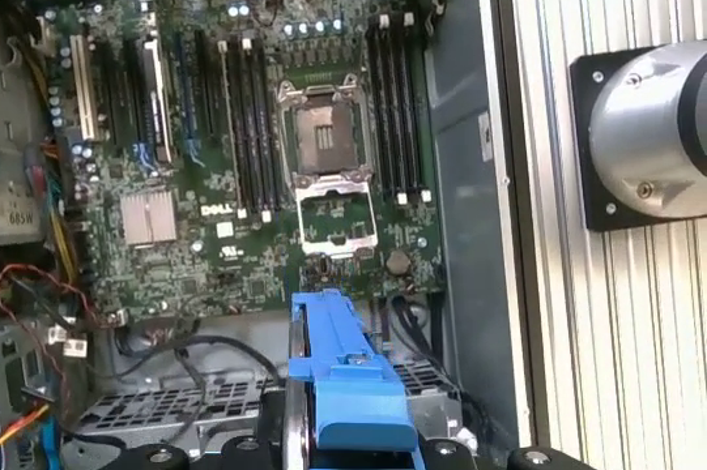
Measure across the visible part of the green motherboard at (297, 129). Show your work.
True size ≈ 31.6 cm
Endpoints: (67, 158), (428, 114)
Size in the image = √((428 - 67)² + (158 - 114)²) = 364 px
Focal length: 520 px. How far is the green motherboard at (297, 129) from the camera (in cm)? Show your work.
Depth = focal length × true size / size in the image = 520 × 31.6 / 364 = 45.1 cm
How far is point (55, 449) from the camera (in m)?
0.375
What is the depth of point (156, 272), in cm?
46.0
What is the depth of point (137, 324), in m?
0.471
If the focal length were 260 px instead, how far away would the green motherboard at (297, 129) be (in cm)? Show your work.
Depth = focal length × true size / size in the image = 260 × 31.6 / 364 = 22.6 cm
